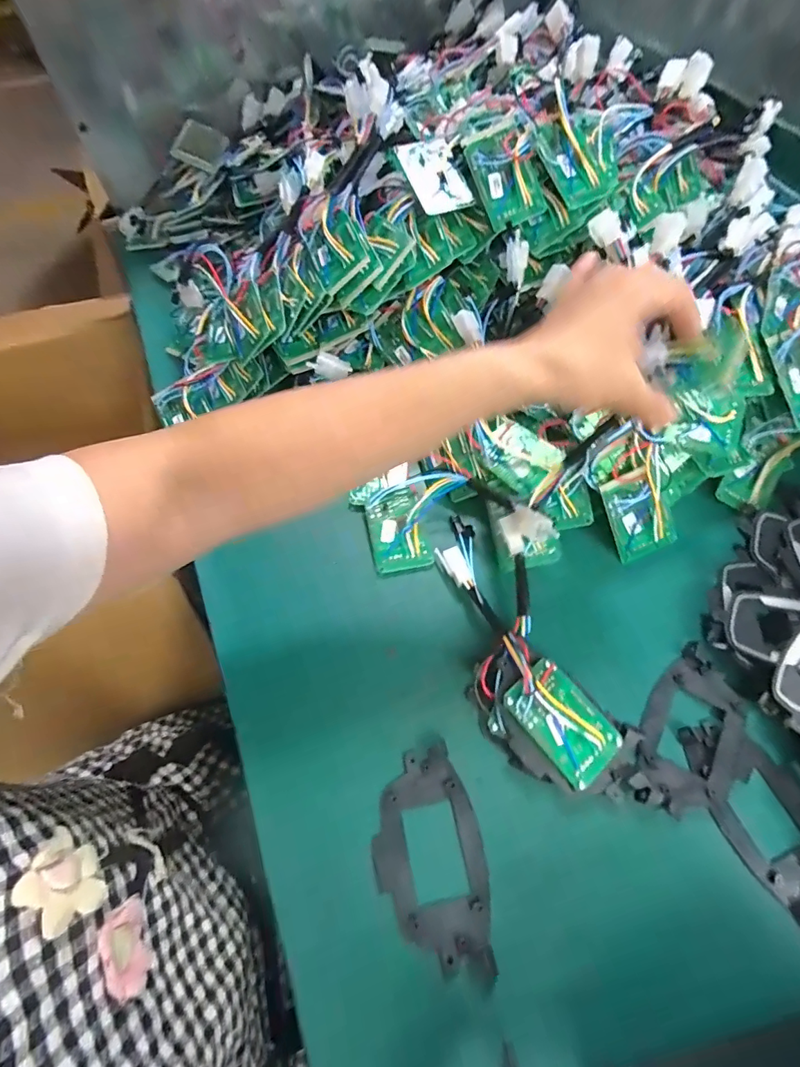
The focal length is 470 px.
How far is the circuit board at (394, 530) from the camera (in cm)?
40.7
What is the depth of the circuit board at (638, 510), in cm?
39.0
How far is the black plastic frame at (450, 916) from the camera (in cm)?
30.3
